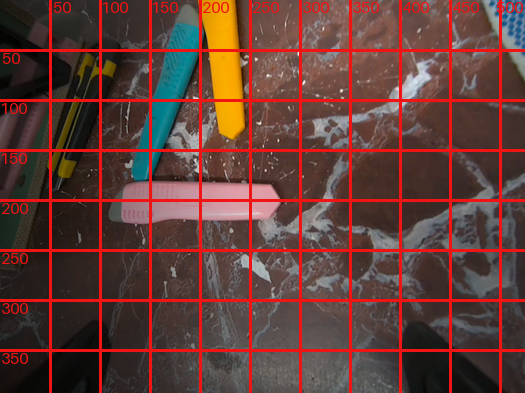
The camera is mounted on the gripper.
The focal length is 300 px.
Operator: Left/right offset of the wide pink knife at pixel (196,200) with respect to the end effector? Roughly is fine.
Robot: Left: 5 cm.
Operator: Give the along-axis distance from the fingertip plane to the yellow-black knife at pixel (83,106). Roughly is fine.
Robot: 23 cm.
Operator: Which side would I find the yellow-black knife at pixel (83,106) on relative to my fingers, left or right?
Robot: Left.
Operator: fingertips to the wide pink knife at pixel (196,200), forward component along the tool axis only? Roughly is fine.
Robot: 14 cm.
